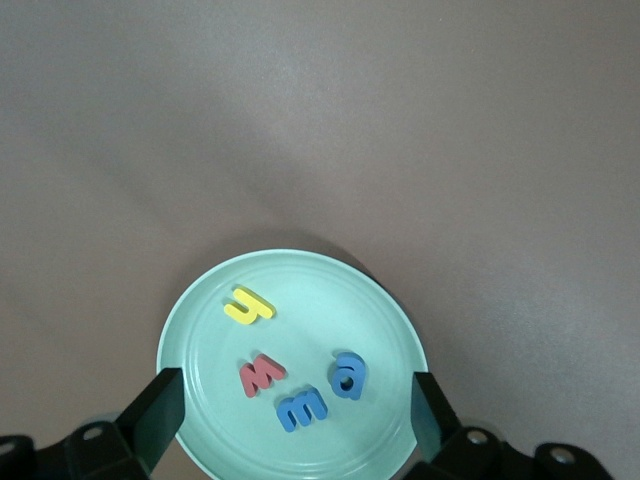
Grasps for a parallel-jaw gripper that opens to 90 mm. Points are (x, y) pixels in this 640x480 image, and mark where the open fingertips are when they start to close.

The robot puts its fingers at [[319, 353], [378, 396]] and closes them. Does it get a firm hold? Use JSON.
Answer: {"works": true}

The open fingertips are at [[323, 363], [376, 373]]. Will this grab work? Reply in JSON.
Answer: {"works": true}

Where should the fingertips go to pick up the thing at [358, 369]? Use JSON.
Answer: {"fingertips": [[319, 367], [378, 381]]}

